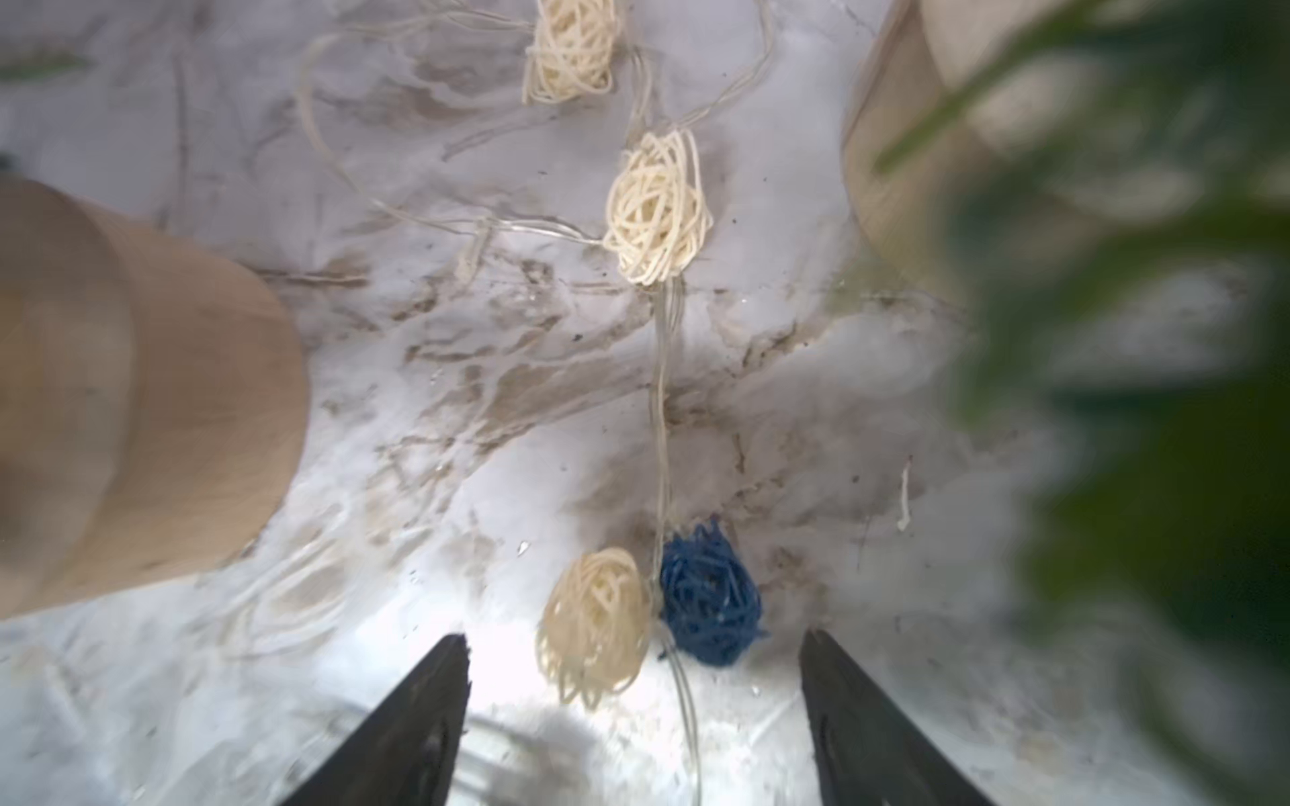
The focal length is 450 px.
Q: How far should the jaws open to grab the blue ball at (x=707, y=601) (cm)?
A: 2.4
